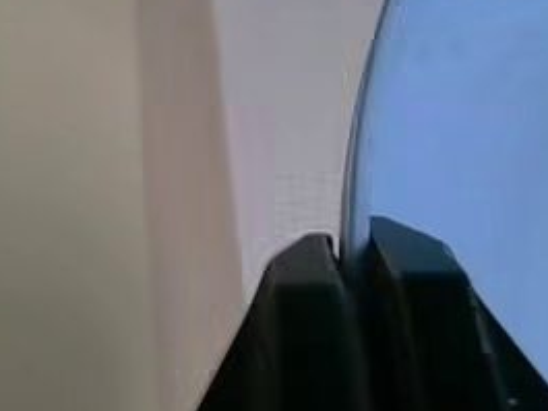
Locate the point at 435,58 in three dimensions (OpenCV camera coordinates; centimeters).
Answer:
(2.4, -2.2, 12.0)

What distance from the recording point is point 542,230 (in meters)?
0.123

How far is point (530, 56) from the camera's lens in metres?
0.131

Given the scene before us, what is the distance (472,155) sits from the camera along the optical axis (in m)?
0.121

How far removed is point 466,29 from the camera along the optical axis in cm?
12.4

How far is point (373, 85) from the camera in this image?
0.101 meters

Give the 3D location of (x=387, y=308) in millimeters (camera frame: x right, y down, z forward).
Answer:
(10, 9, 75)

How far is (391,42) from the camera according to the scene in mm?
110

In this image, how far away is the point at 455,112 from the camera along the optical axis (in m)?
0.121

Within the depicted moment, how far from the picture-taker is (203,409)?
0.068 meters

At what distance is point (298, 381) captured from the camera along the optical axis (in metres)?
0.067
